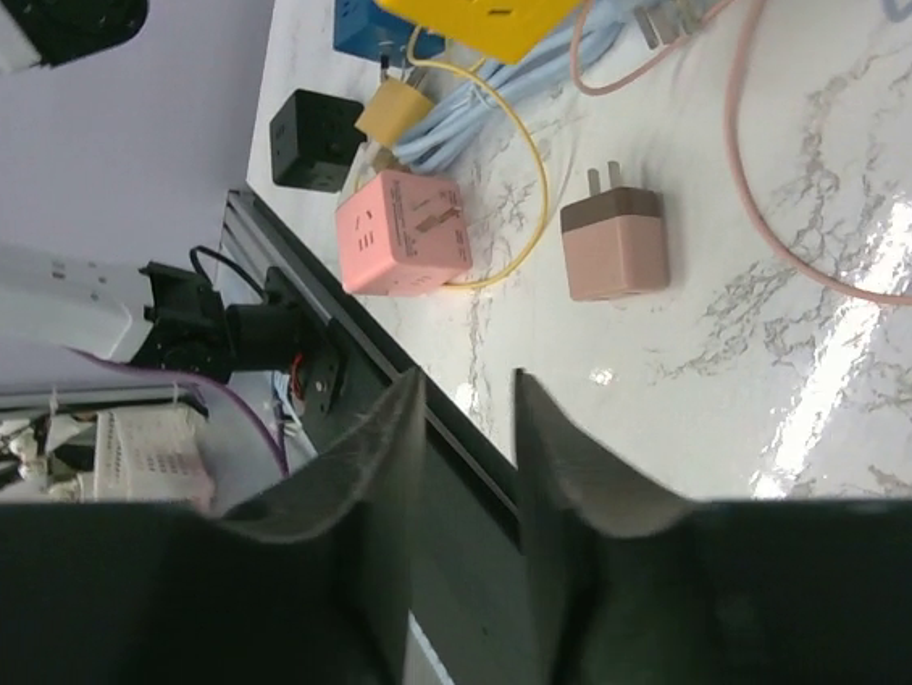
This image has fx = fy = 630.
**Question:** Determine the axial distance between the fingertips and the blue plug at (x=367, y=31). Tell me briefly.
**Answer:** 304 mm along the approach axis.

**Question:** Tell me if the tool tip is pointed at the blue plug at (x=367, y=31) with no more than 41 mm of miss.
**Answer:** no

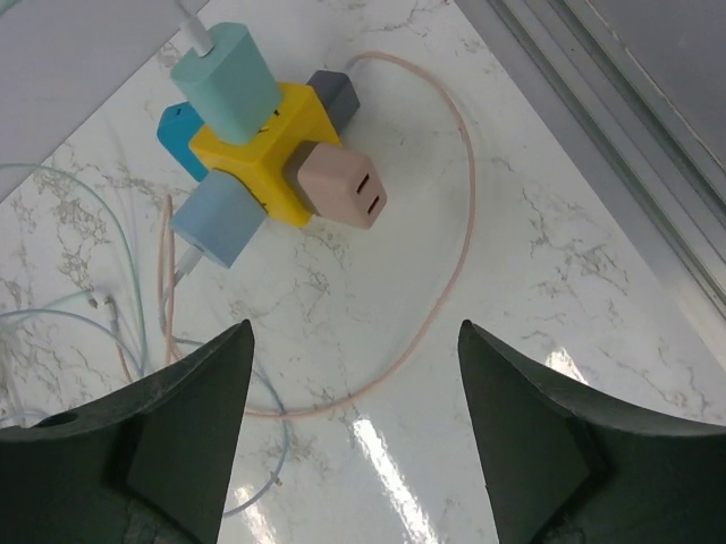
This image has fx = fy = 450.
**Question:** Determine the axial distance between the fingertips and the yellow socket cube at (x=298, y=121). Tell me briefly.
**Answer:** 137 mm along the approach axis.

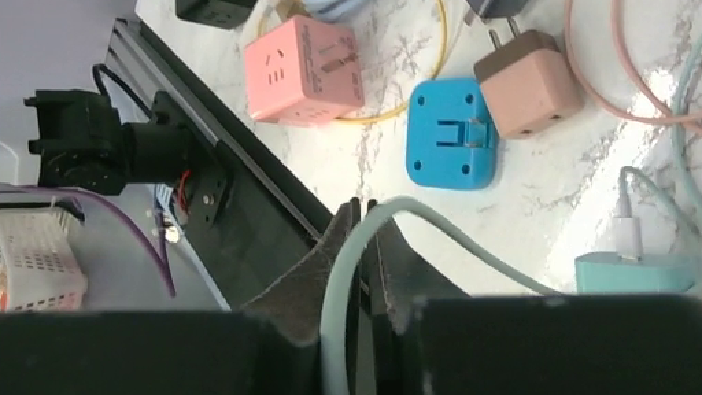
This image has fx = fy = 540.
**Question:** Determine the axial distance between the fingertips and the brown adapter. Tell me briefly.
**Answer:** 114 mm along the approach axis.

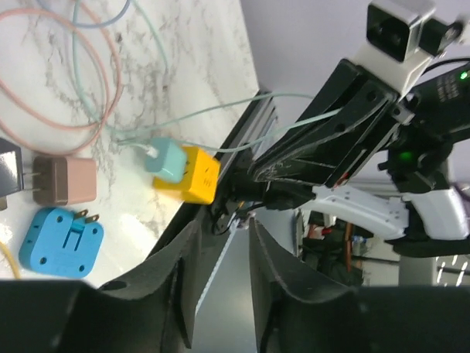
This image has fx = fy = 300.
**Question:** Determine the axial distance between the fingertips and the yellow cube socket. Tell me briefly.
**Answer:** 156 mm along the approach axis.

